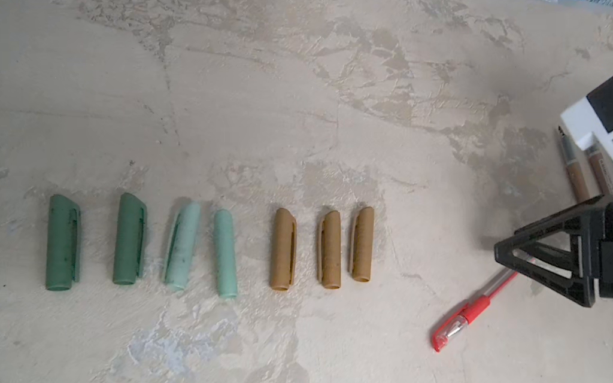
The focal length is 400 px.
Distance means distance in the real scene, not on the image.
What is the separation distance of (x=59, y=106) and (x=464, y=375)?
14.13 inches

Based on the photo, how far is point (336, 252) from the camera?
306mm

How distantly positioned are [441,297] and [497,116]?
0.668 ft

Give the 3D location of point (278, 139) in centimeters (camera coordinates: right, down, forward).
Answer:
(-2.1, -3.9, 34.7)

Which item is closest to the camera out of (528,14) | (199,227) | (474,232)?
(199,227)

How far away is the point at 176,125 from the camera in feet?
1.088

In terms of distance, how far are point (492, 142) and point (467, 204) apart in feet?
0.257

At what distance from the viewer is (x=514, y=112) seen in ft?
1.394

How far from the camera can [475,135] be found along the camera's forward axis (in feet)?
1.309

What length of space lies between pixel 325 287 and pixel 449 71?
0.852ft

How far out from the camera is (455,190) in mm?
368

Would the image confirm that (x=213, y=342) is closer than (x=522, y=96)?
Yes

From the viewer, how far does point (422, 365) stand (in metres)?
0.297

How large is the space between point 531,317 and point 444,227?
0.111 meters

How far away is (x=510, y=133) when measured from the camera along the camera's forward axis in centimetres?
41.1

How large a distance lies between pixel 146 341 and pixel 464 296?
0.247 metres

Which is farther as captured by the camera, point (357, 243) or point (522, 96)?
point (522, 96)

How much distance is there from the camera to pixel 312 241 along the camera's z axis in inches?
12.49

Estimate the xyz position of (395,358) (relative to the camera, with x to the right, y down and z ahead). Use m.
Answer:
(0.069, 0.121, 0.295)

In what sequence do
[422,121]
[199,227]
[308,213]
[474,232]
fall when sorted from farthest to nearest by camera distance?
1. [422,121]
2. [474,232]
3. [308,213]
4. [199,227]

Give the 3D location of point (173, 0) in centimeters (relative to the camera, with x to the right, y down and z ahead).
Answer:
(-10.9, -14.8, 37.8)

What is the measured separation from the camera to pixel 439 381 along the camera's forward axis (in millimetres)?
294
